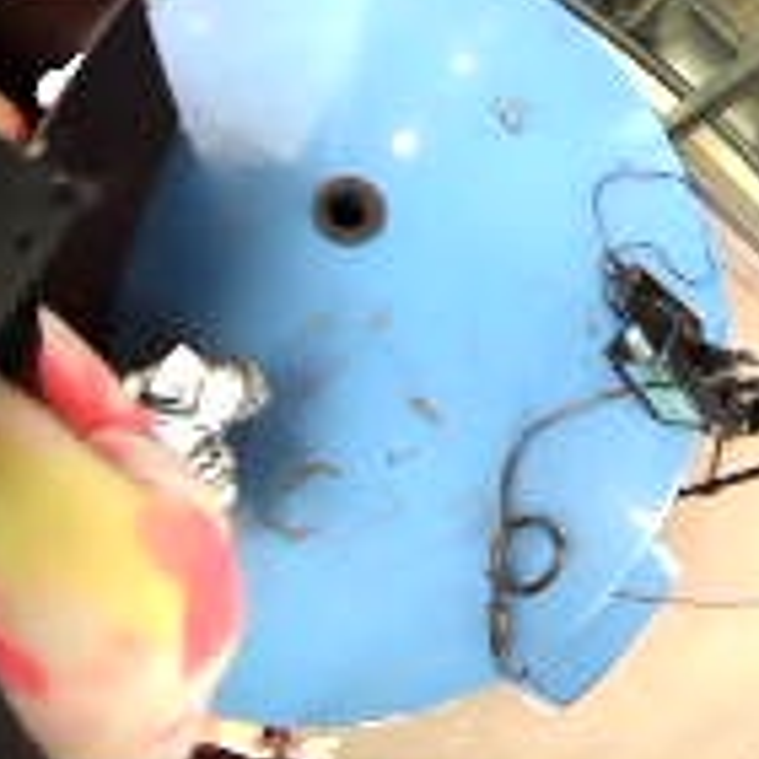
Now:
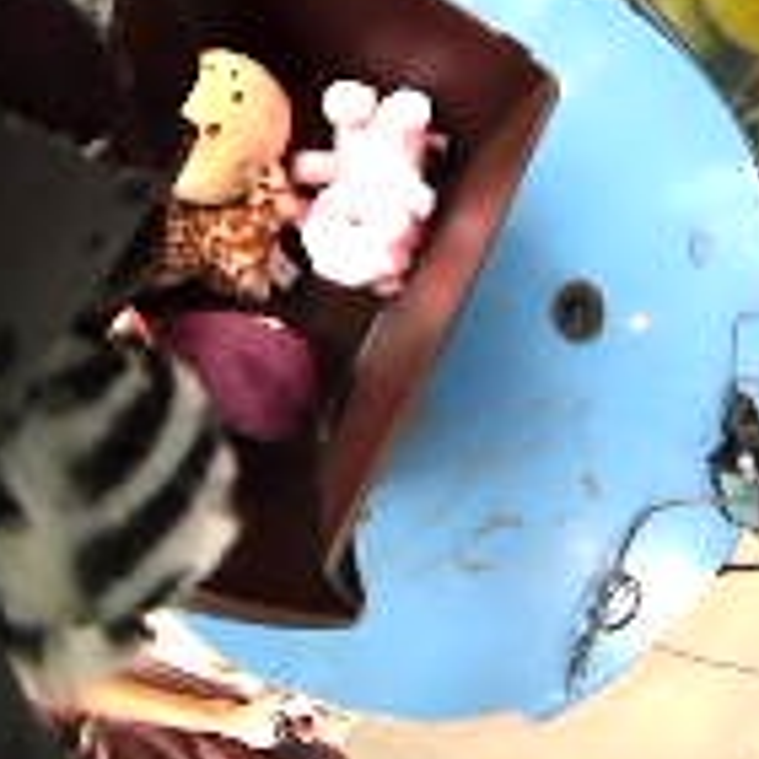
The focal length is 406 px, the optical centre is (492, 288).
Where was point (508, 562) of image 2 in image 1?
[342, 520]
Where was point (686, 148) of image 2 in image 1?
[473, 21]
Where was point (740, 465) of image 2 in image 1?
[630, 343]
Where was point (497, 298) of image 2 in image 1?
[243, 221]
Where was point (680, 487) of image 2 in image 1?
[568, 390]
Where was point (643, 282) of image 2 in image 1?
[432, 162]
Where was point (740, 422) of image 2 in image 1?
[633, 298]
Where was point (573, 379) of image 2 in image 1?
[361, 288]
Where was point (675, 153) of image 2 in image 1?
[458, 29]
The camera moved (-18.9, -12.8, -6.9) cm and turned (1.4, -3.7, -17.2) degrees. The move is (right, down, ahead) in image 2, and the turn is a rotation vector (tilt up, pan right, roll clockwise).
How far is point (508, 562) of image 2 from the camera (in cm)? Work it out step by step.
Match in image 1: (342, 520)
Lens distortion: too large to triangulate
Depth ~ 39.3 cm
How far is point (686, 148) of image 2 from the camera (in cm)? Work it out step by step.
Match in image 1: (473, 21)
Lens distortion: too large to triangulate
Depth ~ 58.3 cm
